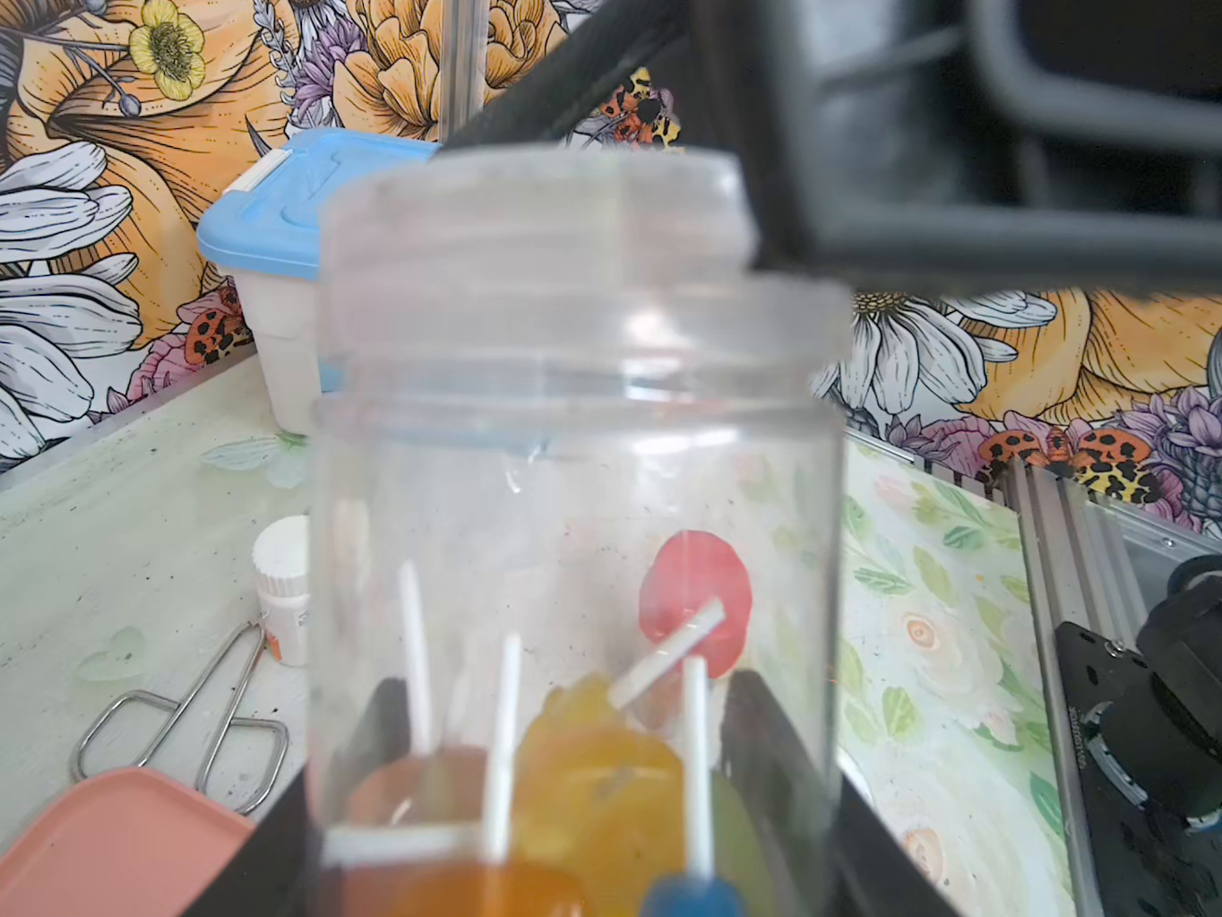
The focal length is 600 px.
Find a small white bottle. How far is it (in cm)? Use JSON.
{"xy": [283, 542], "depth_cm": 34.5}
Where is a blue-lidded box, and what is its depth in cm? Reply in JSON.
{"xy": [260, 237], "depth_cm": 40.3}
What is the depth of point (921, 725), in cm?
40.6
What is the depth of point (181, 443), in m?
0.50
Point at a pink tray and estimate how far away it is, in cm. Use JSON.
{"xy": [128, 845], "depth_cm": 29.4}
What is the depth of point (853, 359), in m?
0.69
